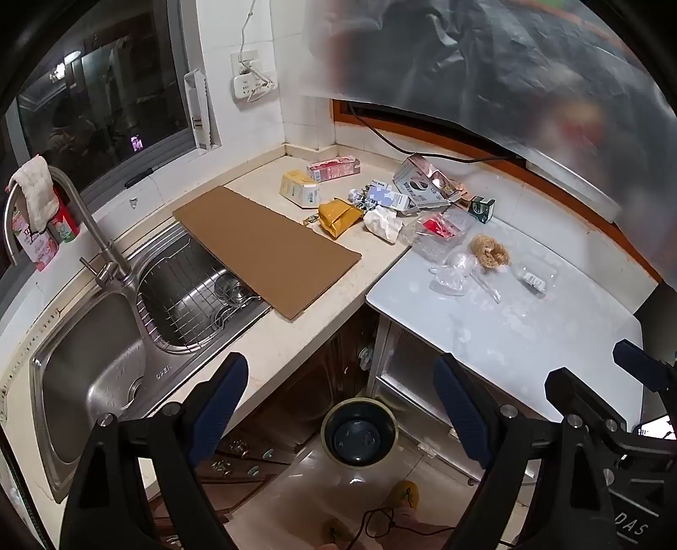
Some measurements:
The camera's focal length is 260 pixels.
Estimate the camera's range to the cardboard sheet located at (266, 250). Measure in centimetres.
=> Approx. 44.5cm.
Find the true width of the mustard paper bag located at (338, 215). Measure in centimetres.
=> Approx. 6.9cm.
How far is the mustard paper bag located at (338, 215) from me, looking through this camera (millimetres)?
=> Approx. 452mm.
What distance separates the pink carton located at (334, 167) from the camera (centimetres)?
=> Approx. 60.3cm.
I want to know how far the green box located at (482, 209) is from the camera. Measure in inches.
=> Approx. 19.0in.
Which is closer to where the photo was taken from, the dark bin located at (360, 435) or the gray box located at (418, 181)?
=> The gray box.
